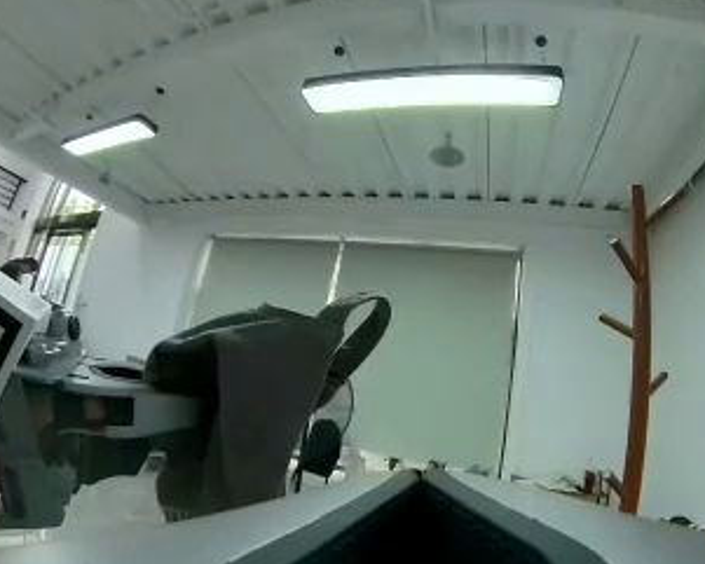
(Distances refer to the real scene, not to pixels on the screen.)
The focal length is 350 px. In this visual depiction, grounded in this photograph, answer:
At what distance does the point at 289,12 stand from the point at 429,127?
108.4 cm

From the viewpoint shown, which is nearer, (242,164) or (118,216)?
(242,164)

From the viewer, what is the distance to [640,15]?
0.87 meters

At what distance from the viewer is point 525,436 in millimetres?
2265

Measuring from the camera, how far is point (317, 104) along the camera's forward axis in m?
1.65

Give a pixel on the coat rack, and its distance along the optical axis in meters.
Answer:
(640, 340), 0.474 meters

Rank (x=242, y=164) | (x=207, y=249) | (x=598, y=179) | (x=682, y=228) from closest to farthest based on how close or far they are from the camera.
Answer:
(x=682, y=228) < (x=598, y=179) < (x=242, y=164) < (x=207, y=249)

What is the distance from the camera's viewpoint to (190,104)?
2.36 metres

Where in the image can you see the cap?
(244, 391)

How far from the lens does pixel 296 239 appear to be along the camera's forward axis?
144.49 inches

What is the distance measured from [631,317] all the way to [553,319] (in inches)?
24.81

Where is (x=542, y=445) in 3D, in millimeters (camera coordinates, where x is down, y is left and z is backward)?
(1220, -1344, -2186)

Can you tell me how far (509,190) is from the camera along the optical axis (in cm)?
261.3

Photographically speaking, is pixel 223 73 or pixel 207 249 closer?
pixel 223 73

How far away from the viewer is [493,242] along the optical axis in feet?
9.24

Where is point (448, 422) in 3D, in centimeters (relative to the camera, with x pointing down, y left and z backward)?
(114.0, -74.2, -264.7)

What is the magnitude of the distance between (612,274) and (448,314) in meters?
1.42

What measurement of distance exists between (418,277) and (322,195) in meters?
1.21

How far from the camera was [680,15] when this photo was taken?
2.626 feet
